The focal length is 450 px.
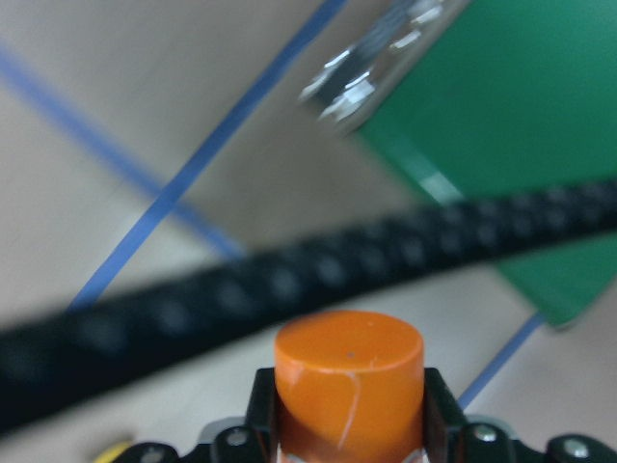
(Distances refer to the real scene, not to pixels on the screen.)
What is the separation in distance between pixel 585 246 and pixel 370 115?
0.416 feet

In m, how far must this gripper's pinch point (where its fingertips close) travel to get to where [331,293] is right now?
0.036

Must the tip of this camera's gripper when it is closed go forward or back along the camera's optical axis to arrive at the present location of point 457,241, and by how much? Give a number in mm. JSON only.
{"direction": "forward", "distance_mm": 19}

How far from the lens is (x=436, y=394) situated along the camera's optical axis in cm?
13.4

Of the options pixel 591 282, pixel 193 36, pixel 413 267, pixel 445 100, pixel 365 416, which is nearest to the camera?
pixel 365 416

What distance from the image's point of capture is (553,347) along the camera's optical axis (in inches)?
12.35

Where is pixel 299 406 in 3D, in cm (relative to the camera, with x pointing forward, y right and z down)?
(12.7, -0.3, 4.9)

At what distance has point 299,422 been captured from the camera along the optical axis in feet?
0.419

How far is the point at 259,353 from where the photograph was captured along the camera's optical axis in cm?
28.7

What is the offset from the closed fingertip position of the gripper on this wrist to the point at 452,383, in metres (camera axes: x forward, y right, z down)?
(0.148, 0.085, 0.046)

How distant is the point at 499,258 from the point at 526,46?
9.7 centimetres

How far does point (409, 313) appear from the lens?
0.294 m

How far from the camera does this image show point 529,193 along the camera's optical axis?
212 millimetres

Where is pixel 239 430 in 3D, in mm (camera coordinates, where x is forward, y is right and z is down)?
(114, -18, 50)

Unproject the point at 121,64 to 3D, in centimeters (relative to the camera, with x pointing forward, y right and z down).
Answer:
(24.7, -10.5, -9.4)

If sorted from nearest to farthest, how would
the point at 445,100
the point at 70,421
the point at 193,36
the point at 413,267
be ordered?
1. the point at 413,267
2. the point at 445,100
3. the point at 193,36
4. the point at 70,421

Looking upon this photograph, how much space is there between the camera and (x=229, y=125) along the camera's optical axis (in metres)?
0.260

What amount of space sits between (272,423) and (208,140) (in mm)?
178

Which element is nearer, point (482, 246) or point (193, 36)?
point (482, 246)

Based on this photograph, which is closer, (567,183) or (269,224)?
(567,183)

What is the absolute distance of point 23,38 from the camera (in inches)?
9.40

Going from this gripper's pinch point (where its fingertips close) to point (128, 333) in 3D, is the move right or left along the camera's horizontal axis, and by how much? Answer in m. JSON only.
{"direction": "left", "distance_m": 0.069}

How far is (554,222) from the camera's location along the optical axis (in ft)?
0.702

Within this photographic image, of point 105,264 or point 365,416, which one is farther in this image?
point 105,264

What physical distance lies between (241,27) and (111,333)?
0.188 m

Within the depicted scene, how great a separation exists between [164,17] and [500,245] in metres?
0.214

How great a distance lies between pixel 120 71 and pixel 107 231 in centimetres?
9.0
